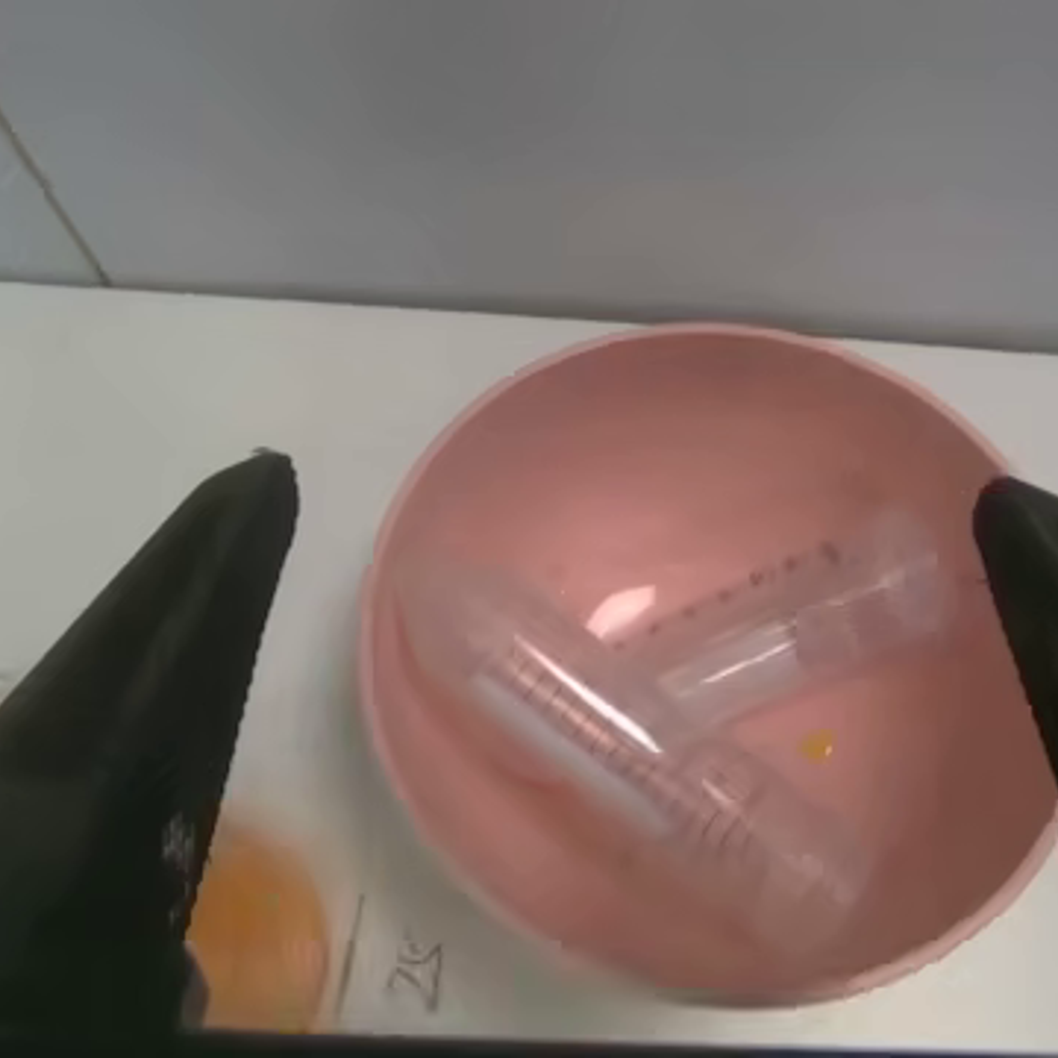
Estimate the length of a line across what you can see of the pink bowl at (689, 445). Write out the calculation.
True size ≈ 14.8 cm
Edge pixels: (641, 330), (751, 1003)
Size in the image = √((751 - 641)² + (1003 - 330)²) = 682 px
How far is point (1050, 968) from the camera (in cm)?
23.1
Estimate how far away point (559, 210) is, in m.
0.29
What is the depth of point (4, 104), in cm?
27.2
